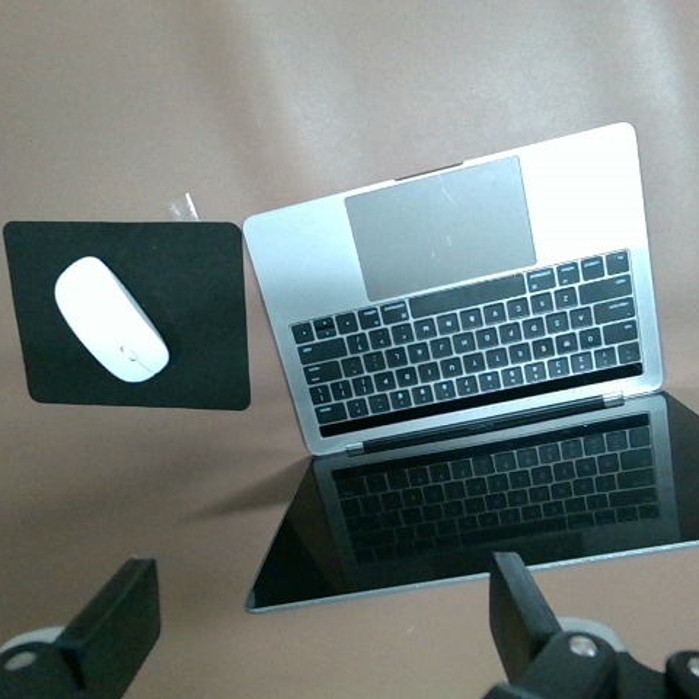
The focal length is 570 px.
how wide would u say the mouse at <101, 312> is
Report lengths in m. 0.057
